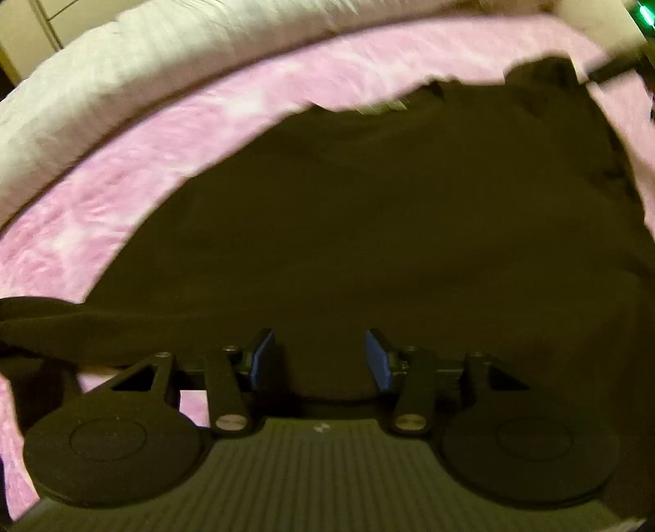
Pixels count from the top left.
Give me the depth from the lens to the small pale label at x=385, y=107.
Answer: Approximately 27.3 cm
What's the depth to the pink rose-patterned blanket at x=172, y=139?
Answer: Approximately 28.3 cm
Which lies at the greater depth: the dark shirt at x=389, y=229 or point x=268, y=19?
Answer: Point x=268, y=19
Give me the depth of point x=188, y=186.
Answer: Approximately 24.1 cm
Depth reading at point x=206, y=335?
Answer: Approximately 18.9 cm
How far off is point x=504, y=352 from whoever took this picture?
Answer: Approximately 17.4 cm
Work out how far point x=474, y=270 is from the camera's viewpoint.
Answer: Approximately 19.7 cm
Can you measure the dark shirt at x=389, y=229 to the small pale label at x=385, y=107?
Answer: Approximately 15.0 cm
